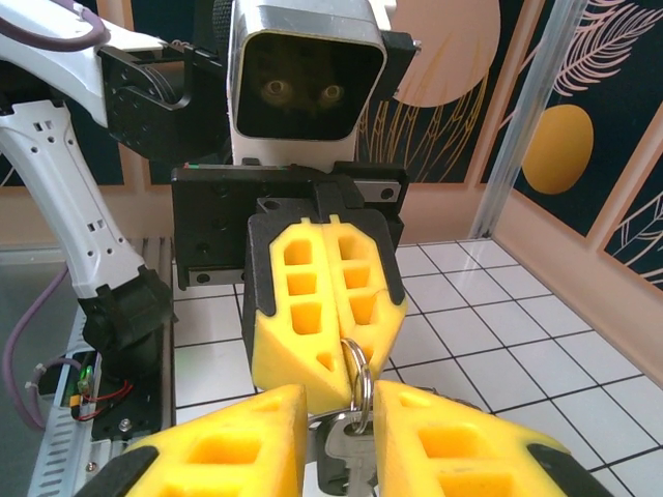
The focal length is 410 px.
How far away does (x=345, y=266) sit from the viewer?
139mm

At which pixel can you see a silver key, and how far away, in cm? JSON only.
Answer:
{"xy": [341, 450], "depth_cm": 13.6}

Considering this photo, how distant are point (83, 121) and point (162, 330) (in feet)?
1.145

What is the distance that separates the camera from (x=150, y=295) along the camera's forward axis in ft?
1.492

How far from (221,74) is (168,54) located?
0.084 meters

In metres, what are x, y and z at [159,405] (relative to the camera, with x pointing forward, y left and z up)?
(0.484, 0.205, -0.182)

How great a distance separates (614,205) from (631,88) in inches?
7.65

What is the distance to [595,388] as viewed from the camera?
60.7 cm

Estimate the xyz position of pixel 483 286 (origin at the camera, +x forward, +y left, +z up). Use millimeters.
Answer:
(788, -293, -65)

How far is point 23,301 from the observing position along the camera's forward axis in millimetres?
599

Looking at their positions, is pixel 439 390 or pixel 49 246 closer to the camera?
pixel 439 390

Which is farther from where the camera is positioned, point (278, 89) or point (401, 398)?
point (278, 89)

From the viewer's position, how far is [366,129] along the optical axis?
0.787 metres

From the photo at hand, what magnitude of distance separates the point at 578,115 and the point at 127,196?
0.843m

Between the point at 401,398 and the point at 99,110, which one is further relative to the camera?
the point at 99,110

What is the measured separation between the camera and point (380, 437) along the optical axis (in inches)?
3.25

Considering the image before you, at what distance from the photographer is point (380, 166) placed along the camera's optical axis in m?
0.185

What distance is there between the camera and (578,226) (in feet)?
2.572
